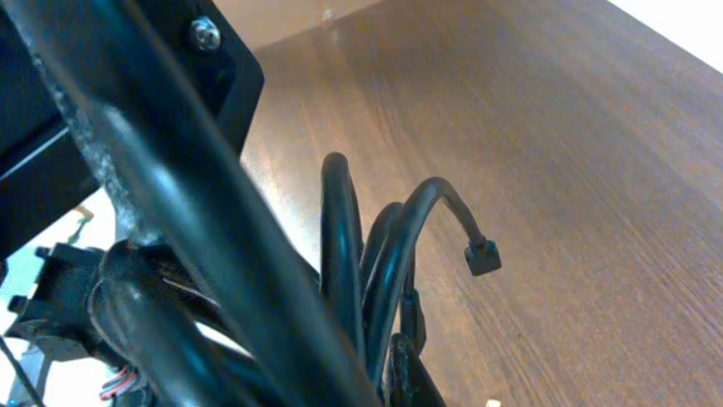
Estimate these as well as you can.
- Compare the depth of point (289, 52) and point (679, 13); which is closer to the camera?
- Point (679, 13)
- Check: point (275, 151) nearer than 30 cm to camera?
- No
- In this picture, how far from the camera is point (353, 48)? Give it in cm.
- Approx. 75.2 cm
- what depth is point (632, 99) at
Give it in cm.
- Approx. 51.8 cm
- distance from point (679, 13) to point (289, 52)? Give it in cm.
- Approx. 62.7 cm
